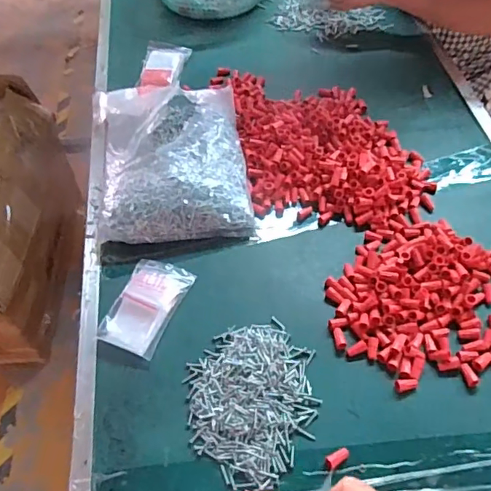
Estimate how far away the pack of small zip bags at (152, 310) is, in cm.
58.5
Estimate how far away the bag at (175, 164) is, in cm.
69.8
